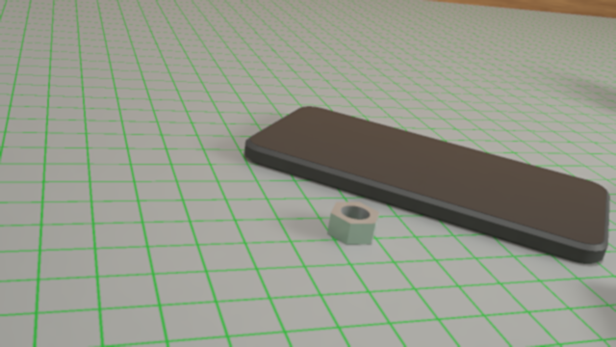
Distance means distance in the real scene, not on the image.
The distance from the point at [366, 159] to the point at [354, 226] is 6.1 cm.
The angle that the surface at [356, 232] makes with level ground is 90 deg.
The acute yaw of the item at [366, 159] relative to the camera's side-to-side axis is 23 deg.
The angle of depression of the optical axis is 23 deg.
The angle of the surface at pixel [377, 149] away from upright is 90 deg.
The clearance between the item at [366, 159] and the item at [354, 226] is 2.1 cm.
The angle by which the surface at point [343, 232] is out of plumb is 0 deg.
